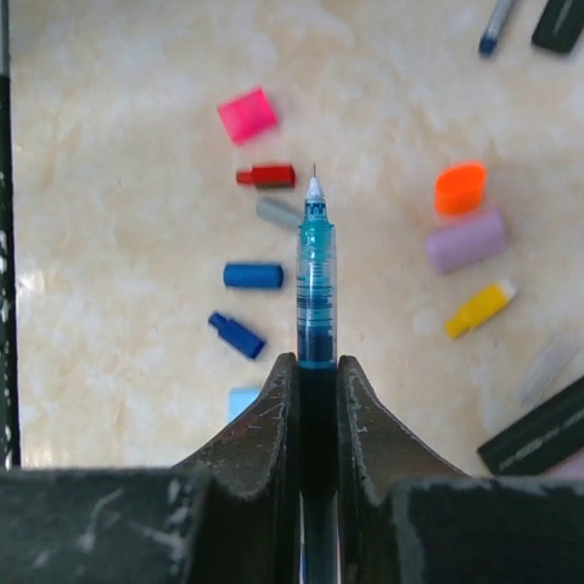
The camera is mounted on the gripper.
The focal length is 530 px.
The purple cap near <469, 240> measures 0.024 m across.
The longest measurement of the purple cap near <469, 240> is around 0.040 m.
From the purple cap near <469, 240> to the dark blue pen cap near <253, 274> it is 0.115 m.
